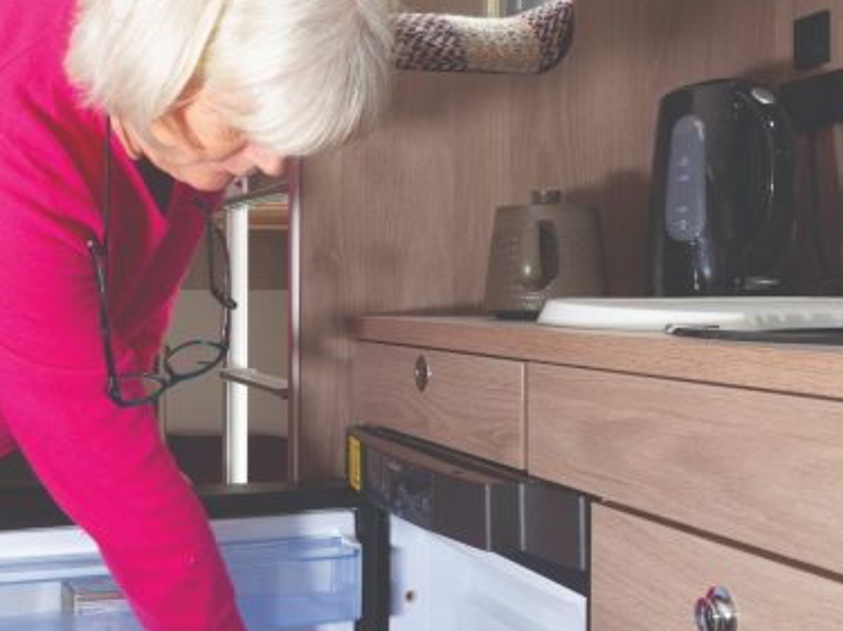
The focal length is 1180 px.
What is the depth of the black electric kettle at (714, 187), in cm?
122.5
